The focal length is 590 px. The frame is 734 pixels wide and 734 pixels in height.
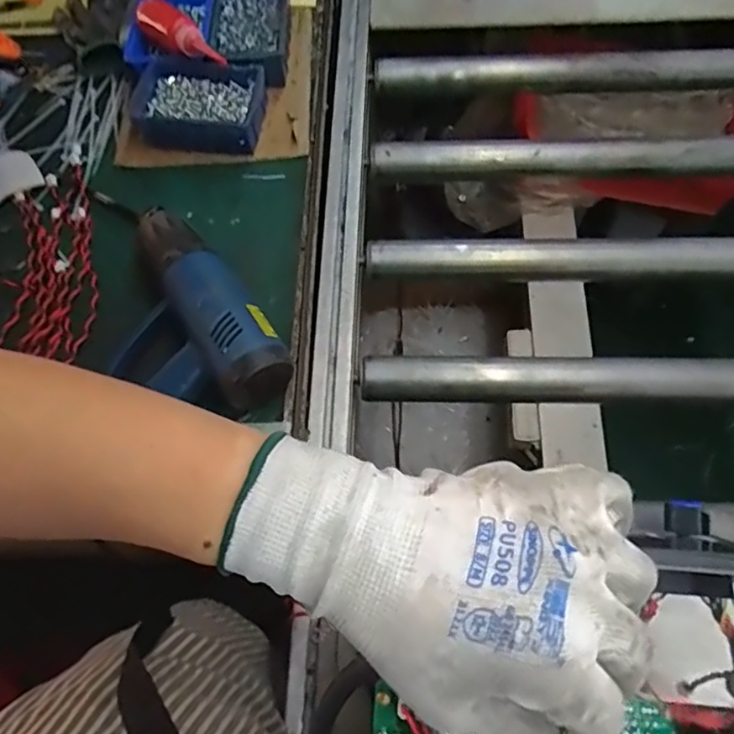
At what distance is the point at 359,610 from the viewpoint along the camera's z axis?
0.638 ft

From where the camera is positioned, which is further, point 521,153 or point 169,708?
point 521,153

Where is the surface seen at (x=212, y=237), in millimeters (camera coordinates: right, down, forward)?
(-178, -150, 679)

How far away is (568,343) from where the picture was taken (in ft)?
2.822

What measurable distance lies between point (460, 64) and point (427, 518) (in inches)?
30.84

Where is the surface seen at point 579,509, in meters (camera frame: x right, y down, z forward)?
(0.076, 0.051, 0.209)

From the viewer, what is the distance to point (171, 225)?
2.006 ft

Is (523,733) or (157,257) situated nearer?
(523,733)

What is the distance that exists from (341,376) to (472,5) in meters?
0.612

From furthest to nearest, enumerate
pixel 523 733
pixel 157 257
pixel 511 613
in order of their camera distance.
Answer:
1. pixel 157 257
2. pixel 523 733
3. pixel 511 613

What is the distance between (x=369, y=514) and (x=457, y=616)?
4.5 centimetres

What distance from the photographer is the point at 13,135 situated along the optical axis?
0.794m

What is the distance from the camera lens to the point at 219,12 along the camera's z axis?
768mm

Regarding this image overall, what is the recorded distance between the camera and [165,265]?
22.81 inches

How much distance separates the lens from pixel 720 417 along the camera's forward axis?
1.329 metres

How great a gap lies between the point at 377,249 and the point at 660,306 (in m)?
1.103

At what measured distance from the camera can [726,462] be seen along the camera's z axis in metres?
1.312

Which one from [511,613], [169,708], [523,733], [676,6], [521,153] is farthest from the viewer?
[676,6]

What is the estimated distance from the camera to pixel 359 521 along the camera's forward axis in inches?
8.07

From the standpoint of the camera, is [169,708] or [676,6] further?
[676,6]

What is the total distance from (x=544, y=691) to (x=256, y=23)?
836 mm

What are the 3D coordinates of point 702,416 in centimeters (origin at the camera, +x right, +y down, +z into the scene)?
(76.3, 11.4, 133.5)

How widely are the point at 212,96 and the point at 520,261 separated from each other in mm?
422
